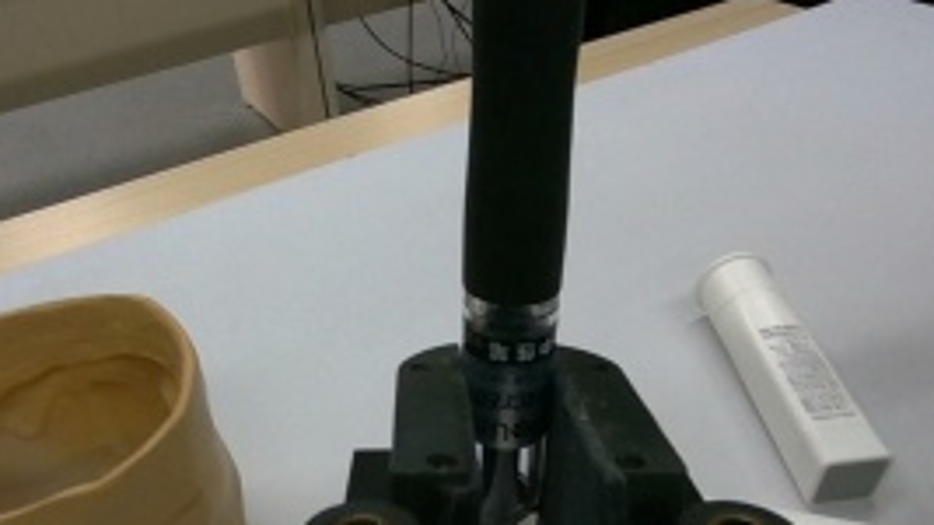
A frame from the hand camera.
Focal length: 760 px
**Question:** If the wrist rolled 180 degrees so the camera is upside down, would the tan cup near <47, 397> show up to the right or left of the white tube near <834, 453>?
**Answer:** right

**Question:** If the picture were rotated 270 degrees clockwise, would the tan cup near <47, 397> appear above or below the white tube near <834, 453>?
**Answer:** below

